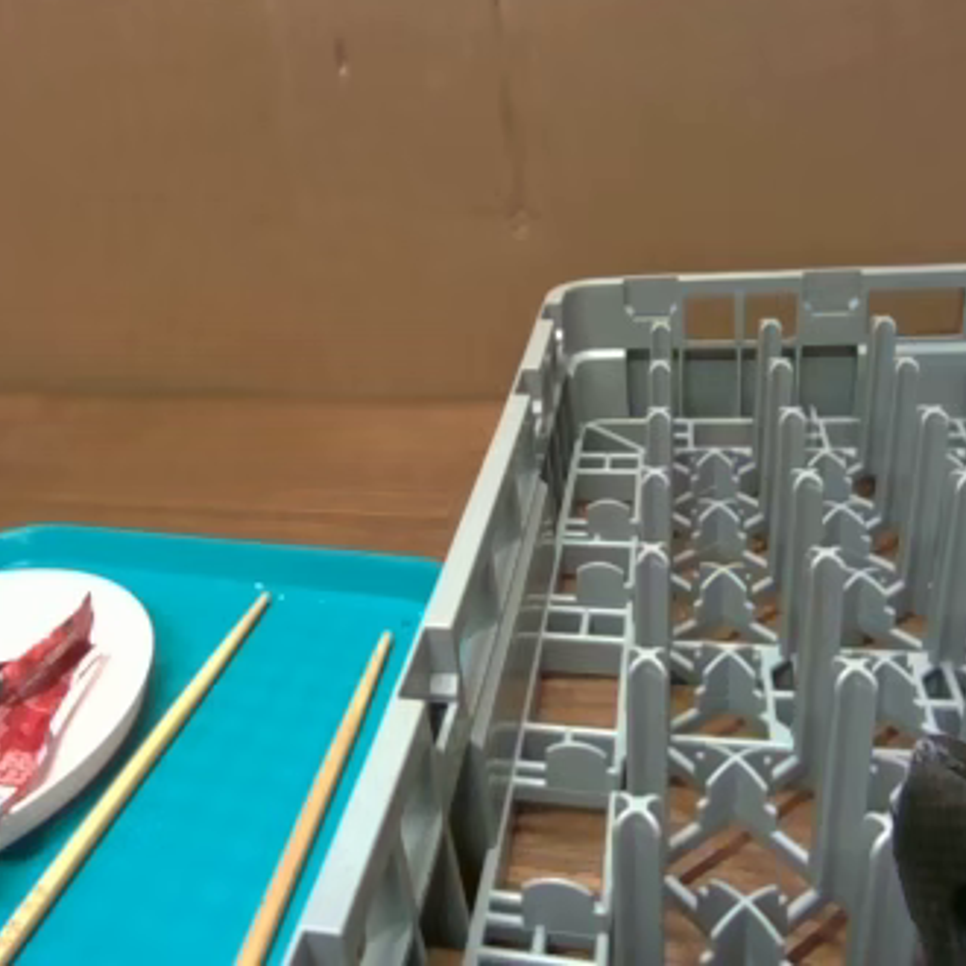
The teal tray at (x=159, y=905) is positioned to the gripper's left.
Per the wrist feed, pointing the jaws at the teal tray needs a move down.
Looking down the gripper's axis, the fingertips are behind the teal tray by 0.140 m.
